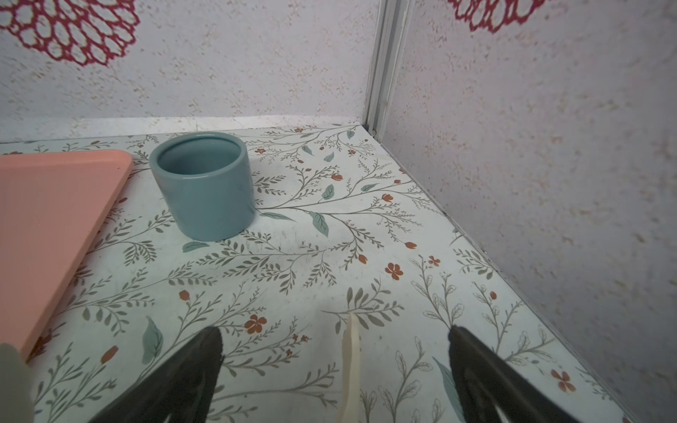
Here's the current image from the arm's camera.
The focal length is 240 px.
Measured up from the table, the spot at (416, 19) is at 16.4 centimetres.
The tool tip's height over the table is 8.5 centimetres.
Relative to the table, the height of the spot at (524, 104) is 11.8 centimetres.
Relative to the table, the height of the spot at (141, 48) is 9.8 centimetres.
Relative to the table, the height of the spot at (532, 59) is 15.4 centimetres.
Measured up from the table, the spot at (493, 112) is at 9.9 centimetres.
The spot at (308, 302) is 0.0 centimetres above the table.
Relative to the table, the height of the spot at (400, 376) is 0.0 centimetres.
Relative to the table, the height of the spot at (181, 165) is 5.5 centimetres.
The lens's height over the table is 18.4 centimetres.
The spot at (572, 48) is 16.8 centimetres above the table.
